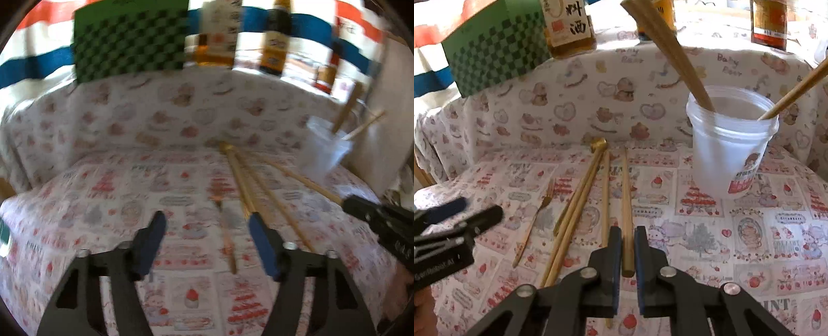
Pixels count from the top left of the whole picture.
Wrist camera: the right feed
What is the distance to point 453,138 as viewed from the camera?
398 millimetres

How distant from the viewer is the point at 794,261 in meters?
0.13

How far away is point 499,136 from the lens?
362 mm

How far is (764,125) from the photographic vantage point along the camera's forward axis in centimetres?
13.9

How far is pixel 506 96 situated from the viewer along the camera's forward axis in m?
0.30

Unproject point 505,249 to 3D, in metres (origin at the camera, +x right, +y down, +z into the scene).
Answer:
(-0.135, 0.093, 0.199)

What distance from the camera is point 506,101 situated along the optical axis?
303 mm

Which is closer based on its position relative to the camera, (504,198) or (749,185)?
(749,185)

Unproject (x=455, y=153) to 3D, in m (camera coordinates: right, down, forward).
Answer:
(-0.458, -0.047, 0.435)

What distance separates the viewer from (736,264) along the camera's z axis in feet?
0.49

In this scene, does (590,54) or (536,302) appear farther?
(590,54)

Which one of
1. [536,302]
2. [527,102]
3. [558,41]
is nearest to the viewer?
[536,302]

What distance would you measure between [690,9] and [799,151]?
31.9 centimetres

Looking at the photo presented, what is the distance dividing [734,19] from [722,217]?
0.35 m

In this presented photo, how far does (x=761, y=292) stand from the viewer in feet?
0.40

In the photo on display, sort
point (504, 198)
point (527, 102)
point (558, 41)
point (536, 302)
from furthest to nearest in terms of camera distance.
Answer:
point (527, 102) → point (504, 198) → point (558, 41) → point (536, 302)

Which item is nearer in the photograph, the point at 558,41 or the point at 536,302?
the point at 536,302

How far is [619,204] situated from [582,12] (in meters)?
0.26

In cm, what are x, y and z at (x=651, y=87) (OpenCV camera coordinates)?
(4.1, -10.9, 26.2)

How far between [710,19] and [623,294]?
1.391 ft

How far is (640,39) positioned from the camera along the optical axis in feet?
0.87

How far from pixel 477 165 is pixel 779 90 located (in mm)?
565

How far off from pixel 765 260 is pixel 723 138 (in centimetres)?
12.1
